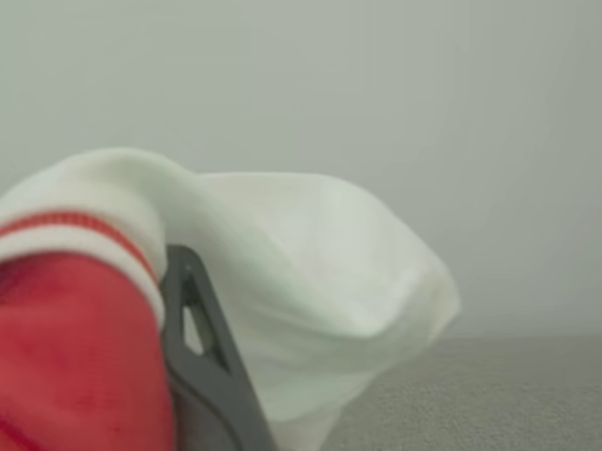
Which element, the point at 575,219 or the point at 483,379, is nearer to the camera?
the point at 483,379

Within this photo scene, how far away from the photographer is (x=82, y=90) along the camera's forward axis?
1.943 ft

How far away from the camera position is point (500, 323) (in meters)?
0.721

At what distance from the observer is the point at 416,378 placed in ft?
1.620

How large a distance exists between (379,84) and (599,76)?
19.0cm

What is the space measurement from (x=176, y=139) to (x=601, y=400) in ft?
1.274

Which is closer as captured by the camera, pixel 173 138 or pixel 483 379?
pixel 483 379

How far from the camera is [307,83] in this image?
61.6 cm

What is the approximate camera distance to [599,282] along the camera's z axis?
715 mm

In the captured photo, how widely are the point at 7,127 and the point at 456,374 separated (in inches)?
17.23

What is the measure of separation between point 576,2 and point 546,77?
0.216 ft

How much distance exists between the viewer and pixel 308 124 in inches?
24.75

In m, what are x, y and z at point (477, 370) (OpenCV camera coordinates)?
(0.119, 0.101, 0.502)

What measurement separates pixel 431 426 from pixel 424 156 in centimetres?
28.3

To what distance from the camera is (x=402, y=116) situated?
0.636 m

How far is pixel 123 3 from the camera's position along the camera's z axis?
573 millimetres

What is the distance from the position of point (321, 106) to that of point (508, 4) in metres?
0.177

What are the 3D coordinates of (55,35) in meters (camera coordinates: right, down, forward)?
(-0.218, -0.173, 0.574)

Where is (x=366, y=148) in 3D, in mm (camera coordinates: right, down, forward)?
(57, -72, 643)

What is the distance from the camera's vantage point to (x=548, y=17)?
0.621 metres
